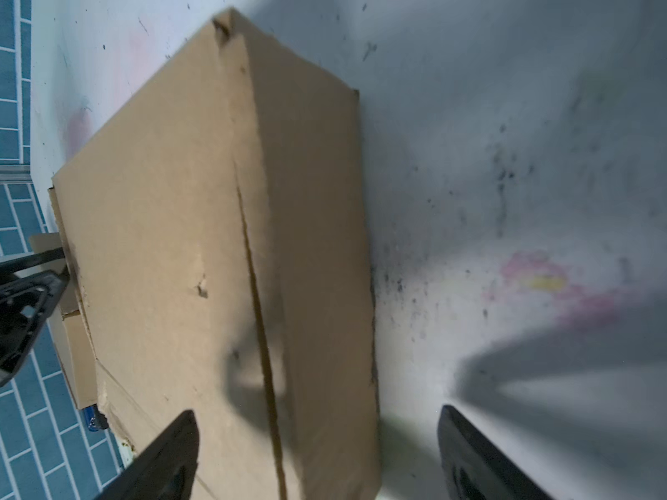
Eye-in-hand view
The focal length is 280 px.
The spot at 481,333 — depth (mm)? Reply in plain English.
Measured from the camera, the spot at 481,333 is 95 mm away.
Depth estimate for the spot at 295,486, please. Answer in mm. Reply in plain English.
Seen from the camera, the spot at 295,486 lies at a depth of 84 mm.
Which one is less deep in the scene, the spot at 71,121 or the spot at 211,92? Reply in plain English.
Between the spot at 211,92 and the spot at 71,121, the nearer to the camera turns out to be the spot at 211,92.
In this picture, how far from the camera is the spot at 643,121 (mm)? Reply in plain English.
Seen from the camera, the spot at 643,121 lies at a depth of 68 mm.
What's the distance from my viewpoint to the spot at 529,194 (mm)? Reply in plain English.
In camera coordinates, the spot at 529,194 has a depth of 82 mm.
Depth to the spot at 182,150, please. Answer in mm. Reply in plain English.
Looking through the camera, the spot at 182,150 is about 87 mm away.
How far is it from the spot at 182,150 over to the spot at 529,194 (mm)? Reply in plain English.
From the spot at 182,150 to the spot at 529,194 it is 102 mm.
